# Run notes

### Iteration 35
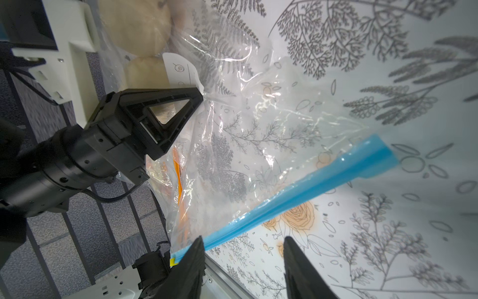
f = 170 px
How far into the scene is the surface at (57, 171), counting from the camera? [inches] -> 6.2 inches
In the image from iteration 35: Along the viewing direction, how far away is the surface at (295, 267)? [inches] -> 2.9 inches

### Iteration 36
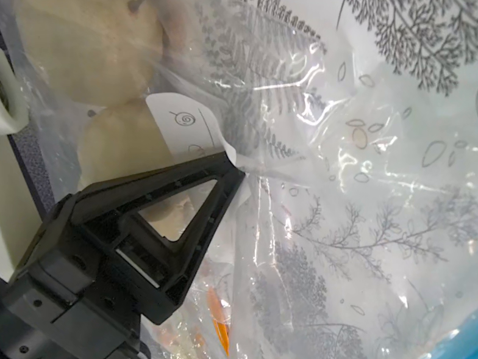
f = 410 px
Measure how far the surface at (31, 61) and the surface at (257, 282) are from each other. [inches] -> 6.7 inches
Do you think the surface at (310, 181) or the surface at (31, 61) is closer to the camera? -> the surface at (310, 181)
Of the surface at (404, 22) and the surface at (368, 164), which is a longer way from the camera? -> the surface at (368, 164)
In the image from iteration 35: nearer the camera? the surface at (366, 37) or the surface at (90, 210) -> the surface at (366, 37)

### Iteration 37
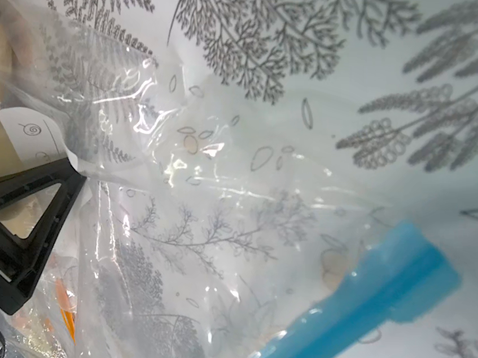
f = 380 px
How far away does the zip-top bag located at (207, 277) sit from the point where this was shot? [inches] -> 6.6 inches
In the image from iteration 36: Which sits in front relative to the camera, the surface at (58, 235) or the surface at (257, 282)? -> the surface at (58, 235)
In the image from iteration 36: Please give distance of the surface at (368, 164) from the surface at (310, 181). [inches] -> 1.6 inches
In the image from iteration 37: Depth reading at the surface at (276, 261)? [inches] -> 5.4 inches
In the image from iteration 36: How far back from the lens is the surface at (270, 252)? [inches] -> 9.4 inches
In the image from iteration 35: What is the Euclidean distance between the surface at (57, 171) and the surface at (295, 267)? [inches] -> 8.5 inches
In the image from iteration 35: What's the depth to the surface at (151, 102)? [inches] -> 6.8 inches
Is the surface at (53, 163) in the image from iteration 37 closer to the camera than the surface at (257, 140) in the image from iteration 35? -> no
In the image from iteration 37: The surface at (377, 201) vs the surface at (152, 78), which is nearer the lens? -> the surface at (377, 201)
